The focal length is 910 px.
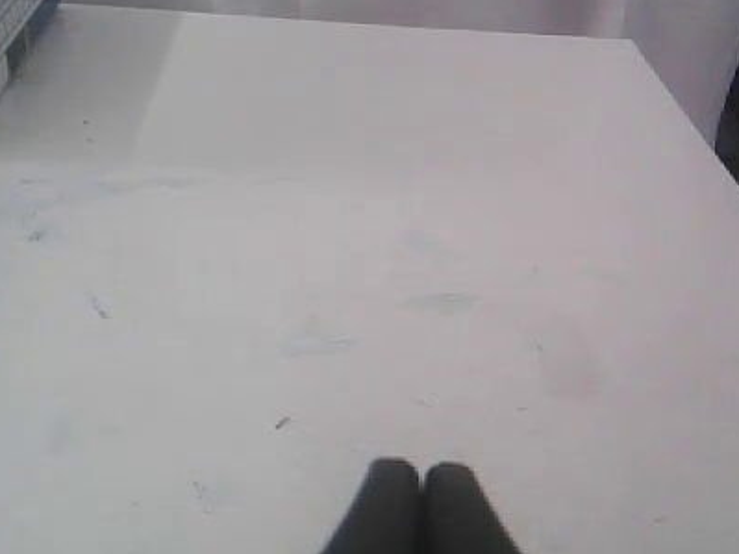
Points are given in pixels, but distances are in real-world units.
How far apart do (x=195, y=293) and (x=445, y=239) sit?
13.0 cm

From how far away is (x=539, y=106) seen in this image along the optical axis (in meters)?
0.602

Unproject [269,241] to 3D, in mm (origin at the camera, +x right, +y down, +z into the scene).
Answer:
(-50, -18, 462)

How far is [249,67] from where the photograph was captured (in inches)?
24.64

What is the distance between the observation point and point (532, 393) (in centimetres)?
37.9

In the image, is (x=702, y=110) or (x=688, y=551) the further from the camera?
(x=702, y=110)

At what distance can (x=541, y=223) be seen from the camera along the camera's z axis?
19.22 inches

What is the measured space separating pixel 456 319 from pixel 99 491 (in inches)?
6.68

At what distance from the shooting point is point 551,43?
69.0 cm

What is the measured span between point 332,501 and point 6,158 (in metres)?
0.305

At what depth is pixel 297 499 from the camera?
1.088 ft

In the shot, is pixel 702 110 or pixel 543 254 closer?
pixel 543 254

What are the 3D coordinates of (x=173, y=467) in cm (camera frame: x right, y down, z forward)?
(-7.2, 7.1, 34.4)

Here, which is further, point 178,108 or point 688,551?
point 178,108

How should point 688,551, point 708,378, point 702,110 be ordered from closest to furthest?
point 688,551 < point 708,378 < point 702,110

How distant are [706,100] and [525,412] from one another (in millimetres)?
600

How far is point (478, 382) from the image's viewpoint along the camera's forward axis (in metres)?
0.383

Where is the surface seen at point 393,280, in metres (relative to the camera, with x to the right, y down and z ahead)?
(0.012, 0.002, 0.441)

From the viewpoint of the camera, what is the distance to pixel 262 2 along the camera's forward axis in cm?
74.5

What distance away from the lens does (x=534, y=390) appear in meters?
0.380

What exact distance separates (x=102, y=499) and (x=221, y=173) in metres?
0.229

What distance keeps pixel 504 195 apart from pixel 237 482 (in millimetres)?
243

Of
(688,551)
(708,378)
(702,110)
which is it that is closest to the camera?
(688,551)
